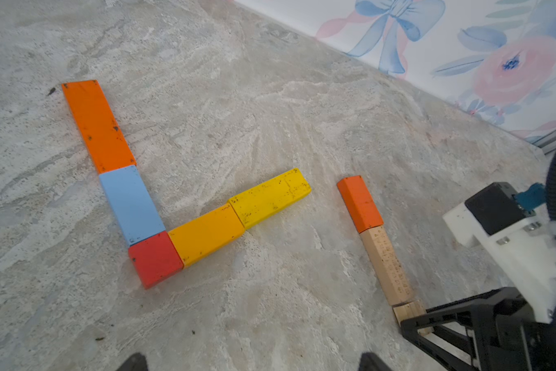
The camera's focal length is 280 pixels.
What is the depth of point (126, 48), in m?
0.294
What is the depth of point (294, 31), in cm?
42.9
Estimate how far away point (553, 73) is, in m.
0.510
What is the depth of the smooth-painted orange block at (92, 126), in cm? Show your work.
Real span ≈ 2.8 cm
Edges: (81, 132), (113, 117)
Span in the image = √((113 − 81)² + (132 − 117)²) = 35 px
Distance = focal length × real span / span in the image = 280 × 2.8 / 35 = 22.4 cm
